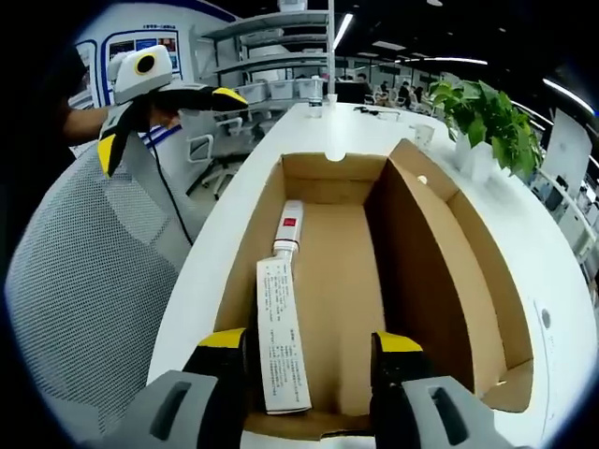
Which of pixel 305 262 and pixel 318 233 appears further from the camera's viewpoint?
pixel 318 233

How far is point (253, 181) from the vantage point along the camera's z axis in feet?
1.24

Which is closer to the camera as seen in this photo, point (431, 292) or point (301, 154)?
point (431, 292)

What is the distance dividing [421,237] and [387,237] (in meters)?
0.07

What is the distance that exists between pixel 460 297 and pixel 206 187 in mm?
2177

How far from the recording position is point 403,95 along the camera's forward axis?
4.15 m

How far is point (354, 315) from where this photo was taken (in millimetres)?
187

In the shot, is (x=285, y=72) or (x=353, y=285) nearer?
(x=353, y=285)

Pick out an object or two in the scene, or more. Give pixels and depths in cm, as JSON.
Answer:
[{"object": "brown cardboard shoe box", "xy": [374, 281], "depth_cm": 21.3}]

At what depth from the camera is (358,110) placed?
3.201 feet

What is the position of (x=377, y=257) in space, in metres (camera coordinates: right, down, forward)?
(0.086, 0.022, 0.235)

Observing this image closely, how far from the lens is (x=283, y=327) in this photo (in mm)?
119

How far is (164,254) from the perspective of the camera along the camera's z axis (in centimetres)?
22.9

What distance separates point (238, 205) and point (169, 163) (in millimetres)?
1751

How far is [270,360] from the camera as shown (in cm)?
10.2

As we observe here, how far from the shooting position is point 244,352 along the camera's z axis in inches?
3.38

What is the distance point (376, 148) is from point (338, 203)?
323 mm

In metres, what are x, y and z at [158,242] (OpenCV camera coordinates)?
(-0.210, 0.003, 0.220)
